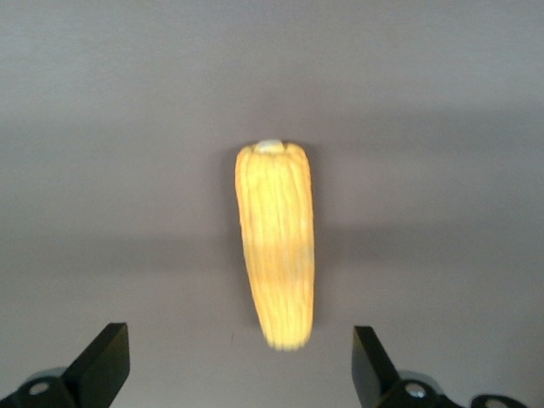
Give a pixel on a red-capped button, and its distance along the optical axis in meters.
not in frame
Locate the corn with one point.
(277,238)
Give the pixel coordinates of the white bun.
not visible
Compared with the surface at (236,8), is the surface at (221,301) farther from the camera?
yes
